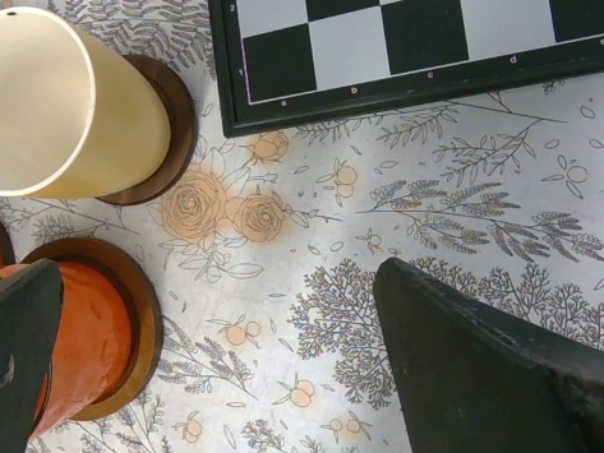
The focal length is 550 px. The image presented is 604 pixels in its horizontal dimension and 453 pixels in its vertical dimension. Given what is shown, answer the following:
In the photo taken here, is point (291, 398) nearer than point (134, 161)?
No

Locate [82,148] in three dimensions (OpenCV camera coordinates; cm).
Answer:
(-8.7, -3.1, 20.7)

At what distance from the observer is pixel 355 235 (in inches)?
11.66

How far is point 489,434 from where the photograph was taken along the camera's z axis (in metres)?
0.093

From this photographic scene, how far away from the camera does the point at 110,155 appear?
232 millimetres

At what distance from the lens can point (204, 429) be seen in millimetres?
313

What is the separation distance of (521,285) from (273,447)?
15.3 cm

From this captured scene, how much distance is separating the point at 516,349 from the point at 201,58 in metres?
0.266

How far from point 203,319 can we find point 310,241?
76 mm

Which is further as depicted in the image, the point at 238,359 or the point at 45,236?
the point at 45,236

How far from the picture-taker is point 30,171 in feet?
0.771

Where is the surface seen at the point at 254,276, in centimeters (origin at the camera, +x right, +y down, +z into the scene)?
(-2.7, 2.7, 30.7)

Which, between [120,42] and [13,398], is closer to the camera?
[13,398]

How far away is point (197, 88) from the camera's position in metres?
0.312

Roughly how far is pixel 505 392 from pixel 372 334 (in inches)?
8.28

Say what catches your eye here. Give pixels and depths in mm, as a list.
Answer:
- orange cup [93, 334]: 260 mm
- yellow cup [115, 126]: 226 mm

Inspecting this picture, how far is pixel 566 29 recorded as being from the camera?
0.258 meters

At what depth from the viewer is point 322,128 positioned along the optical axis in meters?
0.299
